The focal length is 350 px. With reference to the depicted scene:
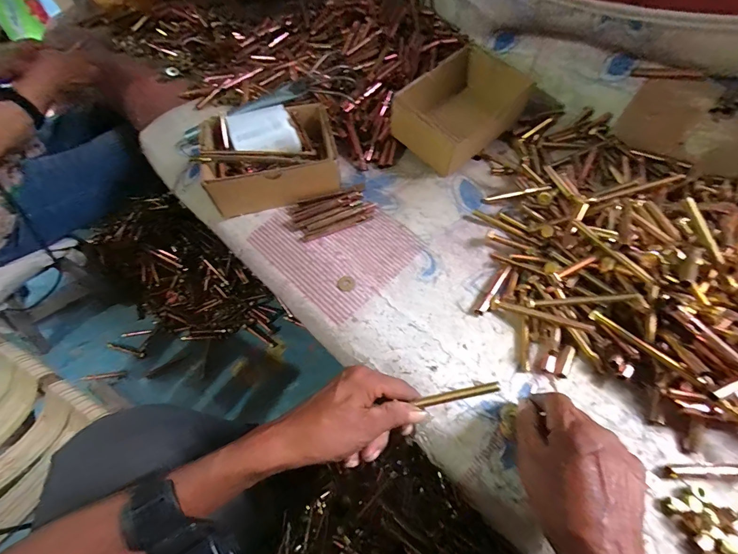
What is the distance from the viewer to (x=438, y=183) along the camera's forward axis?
0.53 metres

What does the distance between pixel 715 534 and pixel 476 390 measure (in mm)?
224

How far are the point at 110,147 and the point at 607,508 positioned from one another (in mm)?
1050

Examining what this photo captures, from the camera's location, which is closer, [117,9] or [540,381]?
[540,381]

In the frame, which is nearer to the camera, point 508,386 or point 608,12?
point 508,386

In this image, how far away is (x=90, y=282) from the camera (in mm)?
939

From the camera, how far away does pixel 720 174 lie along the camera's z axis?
492mm

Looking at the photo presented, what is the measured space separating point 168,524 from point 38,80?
0.79 meters

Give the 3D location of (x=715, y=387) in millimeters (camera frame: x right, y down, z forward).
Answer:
(320, 102, 320)

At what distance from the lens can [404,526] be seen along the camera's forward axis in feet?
1.81

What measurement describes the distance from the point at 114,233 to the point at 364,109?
2.849ft

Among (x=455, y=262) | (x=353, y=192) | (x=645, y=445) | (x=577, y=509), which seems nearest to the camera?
(x=577, y=509)

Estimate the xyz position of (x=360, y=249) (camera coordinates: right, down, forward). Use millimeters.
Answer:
(-12, -38, 476)

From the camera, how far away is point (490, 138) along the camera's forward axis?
560 millimetres

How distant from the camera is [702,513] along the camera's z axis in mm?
291

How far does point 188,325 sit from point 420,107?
807mm

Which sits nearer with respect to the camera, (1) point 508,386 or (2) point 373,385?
(2) point 373,385

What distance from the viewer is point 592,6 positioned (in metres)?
0.48

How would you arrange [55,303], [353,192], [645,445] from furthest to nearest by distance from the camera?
[55,303] → [353,192] → [645,445]

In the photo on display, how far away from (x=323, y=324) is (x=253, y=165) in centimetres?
23.9

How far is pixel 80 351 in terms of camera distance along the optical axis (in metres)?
0.92

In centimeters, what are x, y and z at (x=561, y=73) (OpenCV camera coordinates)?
(35.1, -37.1, 63.1)

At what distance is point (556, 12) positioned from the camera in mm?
524
